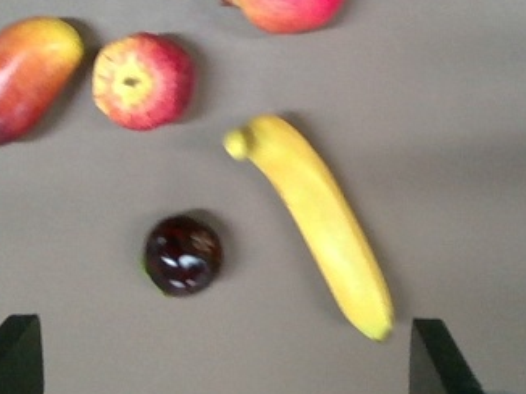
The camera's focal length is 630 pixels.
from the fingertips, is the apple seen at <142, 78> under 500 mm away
yes
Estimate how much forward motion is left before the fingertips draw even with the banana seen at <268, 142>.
10.3 in
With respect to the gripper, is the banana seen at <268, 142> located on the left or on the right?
right
